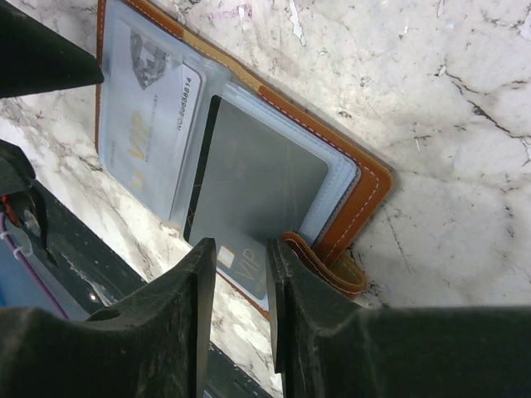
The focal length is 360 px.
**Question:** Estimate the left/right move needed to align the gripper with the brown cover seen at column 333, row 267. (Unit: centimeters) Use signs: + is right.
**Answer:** 3.6

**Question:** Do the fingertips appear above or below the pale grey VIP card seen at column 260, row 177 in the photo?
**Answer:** Below.

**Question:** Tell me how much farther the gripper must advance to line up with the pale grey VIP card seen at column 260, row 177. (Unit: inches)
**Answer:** 0.7

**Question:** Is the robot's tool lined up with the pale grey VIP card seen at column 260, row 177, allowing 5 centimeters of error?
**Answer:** Yes.

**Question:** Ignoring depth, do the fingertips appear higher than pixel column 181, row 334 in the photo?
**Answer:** Yes.

